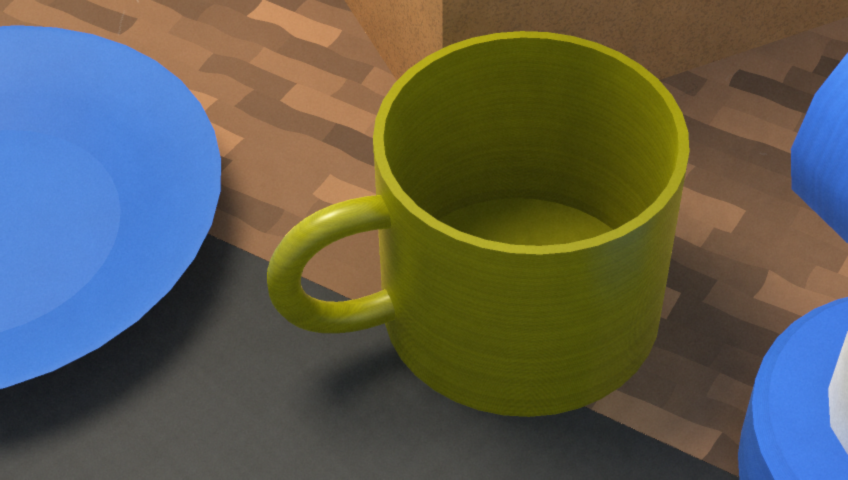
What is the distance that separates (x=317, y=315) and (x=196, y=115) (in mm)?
106

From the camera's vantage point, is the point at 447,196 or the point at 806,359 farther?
the point at 447,196

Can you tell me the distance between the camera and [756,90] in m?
0.536

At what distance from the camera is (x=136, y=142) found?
0.509 metres

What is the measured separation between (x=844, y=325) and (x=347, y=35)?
23.2 centimetres

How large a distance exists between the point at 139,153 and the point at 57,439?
0.372 feet

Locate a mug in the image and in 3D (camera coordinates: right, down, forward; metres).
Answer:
(514,180), at (0.031, -0.020, 0.490)

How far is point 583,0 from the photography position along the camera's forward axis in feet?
1.619

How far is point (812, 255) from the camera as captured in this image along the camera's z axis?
48.3 cm

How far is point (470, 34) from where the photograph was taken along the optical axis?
1.581ft

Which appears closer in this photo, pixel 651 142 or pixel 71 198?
pixel 651 142

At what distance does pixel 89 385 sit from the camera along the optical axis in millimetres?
453

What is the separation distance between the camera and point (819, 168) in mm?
335

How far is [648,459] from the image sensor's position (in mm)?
432

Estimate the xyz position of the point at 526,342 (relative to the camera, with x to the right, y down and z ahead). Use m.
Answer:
(0.029, 0.029, 0.414)

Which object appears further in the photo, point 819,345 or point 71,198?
point 71,198

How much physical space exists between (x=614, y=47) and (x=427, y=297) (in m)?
0.148

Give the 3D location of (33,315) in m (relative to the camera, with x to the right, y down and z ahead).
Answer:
(-0.126, 0.024, 0.466)
